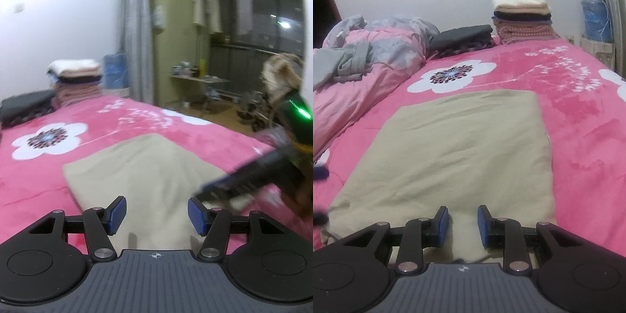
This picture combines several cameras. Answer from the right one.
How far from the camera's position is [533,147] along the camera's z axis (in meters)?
0.181

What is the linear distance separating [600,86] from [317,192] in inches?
21.90

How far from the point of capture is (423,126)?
0.244 metres

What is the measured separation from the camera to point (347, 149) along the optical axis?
342 mm

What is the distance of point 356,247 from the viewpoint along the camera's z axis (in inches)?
2.25

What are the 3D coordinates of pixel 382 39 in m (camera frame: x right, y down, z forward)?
(-0.326, -0.455, 0.572)

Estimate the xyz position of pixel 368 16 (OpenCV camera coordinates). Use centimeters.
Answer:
(-99.4, -143.9, 134.4)

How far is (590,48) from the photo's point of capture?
1240 millimetres

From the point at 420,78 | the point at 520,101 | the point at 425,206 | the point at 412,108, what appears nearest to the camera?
the point at 425,206

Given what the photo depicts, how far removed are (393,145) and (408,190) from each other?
80mm

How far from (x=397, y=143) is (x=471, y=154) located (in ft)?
0.330

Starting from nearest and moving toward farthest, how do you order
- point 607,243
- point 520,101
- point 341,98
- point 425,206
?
point 607,243 → point 425,206 → point 520,101 → point 341,98

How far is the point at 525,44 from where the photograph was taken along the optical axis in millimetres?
601

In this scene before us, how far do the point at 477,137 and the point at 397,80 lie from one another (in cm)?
47.0

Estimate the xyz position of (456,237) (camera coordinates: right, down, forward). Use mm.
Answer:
(-9, 57, 127)

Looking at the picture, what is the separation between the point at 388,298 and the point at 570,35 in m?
1.999

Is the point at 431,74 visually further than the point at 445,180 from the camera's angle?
Yes

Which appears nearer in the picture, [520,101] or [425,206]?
[425,206]

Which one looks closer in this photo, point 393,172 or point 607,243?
point 607,243

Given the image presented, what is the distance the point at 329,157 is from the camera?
1.120 ft

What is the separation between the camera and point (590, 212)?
0.133 meters

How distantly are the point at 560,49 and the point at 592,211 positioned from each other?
552 mm

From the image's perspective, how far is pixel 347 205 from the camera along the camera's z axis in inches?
6.25
